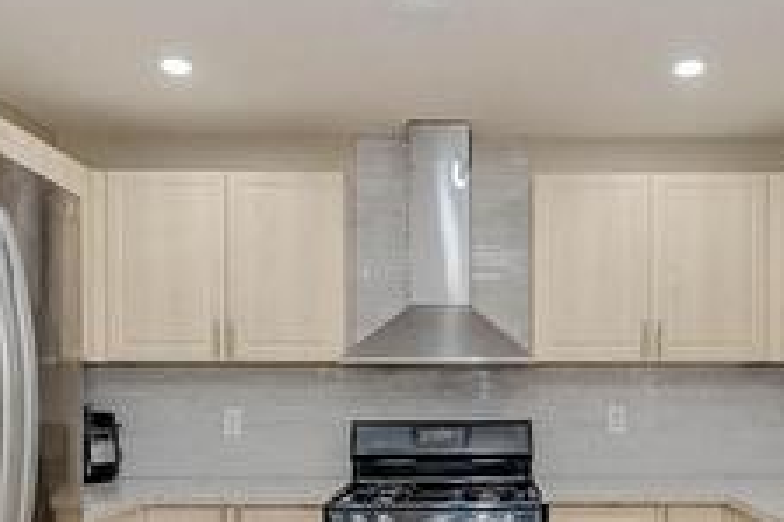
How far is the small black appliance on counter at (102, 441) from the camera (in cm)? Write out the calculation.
Endpoints: (103, 409), (102, 484)
Real span: about 31.2 cm
Span in the image = sqrt((103 - 102)^2 + (484 - 409)^2) = 75 px
Focal length: about 930 px
Distance = focal length * real span / span in the image = 930 * 31.2 / 75 = 386.9 cm
